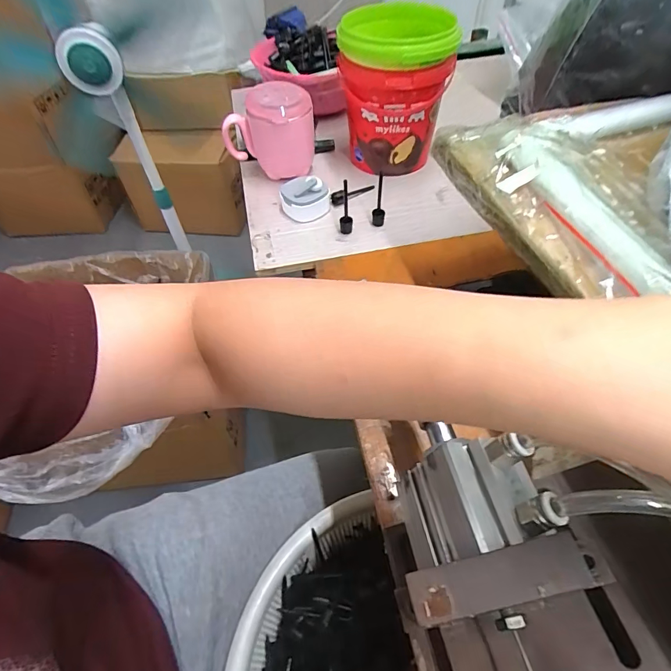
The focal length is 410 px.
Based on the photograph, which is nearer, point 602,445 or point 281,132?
point 602,445

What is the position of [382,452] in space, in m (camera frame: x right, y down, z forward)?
(0.035, 0.088, 0.307)

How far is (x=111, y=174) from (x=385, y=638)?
67.37 inches

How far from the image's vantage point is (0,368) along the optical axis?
0.16 m

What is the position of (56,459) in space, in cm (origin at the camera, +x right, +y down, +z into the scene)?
(-41.0, 18.2, 59.8)

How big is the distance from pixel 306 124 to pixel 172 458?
625 mm

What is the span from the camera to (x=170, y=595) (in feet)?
1.19

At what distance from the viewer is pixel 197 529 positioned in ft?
1.34

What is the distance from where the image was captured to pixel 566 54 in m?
0.36

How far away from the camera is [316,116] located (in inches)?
24.20

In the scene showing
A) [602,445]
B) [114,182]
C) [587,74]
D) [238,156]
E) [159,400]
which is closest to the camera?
[602,445]

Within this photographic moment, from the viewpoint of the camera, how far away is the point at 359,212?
1.683 ft

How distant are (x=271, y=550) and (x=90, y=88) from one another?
894mm

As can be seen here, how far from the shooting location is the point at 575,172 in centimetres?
25.6

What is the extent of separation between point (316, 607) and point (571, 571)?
0.33m

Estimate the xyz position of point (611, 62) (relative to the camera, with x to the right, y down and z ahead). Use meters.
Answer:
(0.234, -0.231, 0.344)

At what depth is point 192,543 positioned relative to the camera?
1.293 ft

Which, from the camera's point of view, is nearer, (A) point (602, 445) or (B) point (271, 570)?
(A) point (602, 445)

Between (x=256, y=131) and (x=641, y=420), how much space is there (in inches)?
19.42

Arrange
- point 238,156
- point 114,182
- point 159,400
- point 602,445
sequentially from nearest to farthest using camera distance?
point 602,445
point 159,400
point 238,156
point 114,182

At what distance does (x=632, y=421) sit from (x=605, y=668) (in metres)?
0.16

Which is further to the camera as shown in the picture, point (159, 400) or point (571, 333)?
point (159, 400)

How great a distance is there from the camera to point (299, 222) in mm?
482
